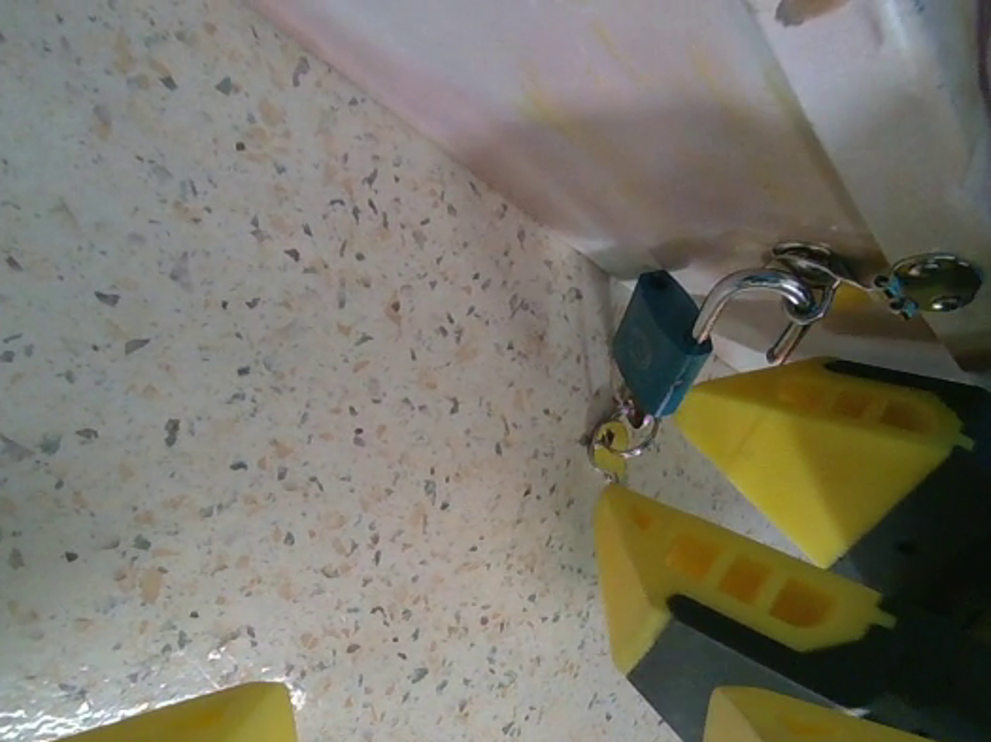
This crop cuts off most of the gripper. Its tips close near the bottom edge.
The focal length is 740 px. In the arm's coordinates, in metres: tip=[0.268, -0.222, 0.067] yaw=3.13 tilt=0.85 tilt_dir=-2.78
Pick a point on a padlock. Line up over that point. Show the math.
Padlock: at (659, 357)
Spot straight below the gripper: (271, 600)
Error right in the picture ~ 0.082 m
Error up in the picture ~ 0.040 m
Picture right, in the arm's axes = (cos(yaw), sin(yaw)) = (cos(3.13), sin(3.13)) = (-1.000, 0.012)
Picture up, in the arm's axes = (-sin(yaw), cos(yaw)) = (-0.012, -1.000)
Move = error right * picture right + error up * picture up = 0.082 * (-1.000, 0.012) + 0.040 * (-0.012, -1.000) = (-0.082, -0.039) m
Goal = tip + move = (0.268, -0.222) + (-0.082, -0.039) = (0.186, -0.261) m
Distance to move = sqrt((-0.082)**2 + (-0.039)**2) = 0.091 m
Lined up before the move (within 0.02 m)? 0.091 >= 0.02, so no
